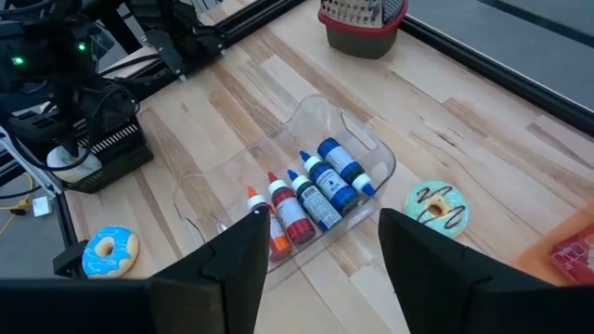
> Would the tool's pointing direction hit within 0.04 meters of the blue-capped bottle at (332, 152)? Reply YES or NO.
NO
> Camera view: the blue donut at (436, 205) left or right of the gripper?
right
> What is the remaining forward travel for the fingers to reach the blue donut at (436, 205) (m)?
0.265 meters
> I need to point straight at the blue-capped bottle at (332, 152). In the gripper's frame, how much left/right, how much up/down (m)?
0.041 meters to the right and 0.084 meters down
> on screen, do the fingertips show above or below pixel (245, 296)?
above
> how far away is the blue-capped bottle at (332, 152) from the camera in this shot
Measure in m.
0.461 meters
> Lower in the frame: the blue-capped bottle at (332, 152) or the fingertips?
the fingertips
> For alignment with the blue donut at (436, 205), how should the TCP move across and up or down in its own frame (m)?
0.176 meters to the right and 0.133 meters down
